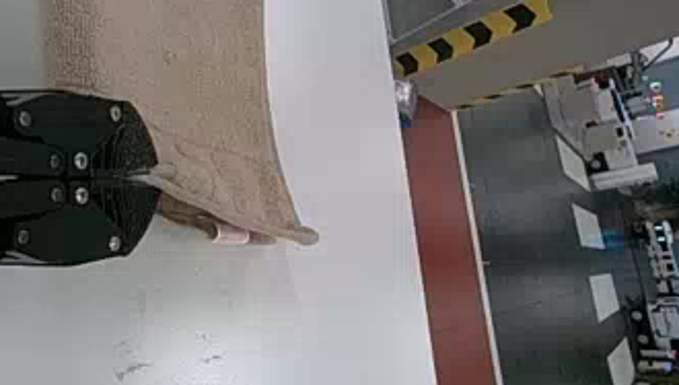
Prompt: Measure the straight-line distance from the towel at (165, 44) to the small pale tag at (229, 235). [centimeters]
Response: 12.0 centimeters

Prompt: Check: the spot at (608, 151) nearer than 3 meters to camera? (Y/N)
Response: N

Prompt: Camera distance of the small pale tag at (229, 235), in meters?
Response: 0.263 meters

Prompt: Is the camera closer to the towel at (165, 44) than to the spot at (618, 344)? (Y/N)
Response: Y

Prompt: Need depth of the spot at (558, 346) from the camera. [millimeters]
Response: 3983 millimeters

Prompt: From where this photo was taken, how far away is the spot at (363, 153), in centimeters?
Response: 42.5 centimeters

